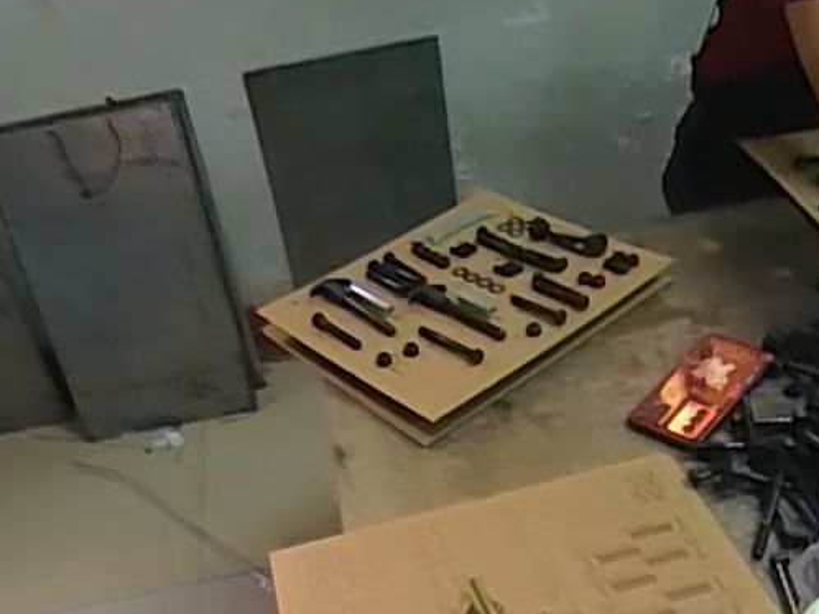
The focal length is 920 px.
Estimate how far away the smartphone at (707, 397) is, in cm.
94.5
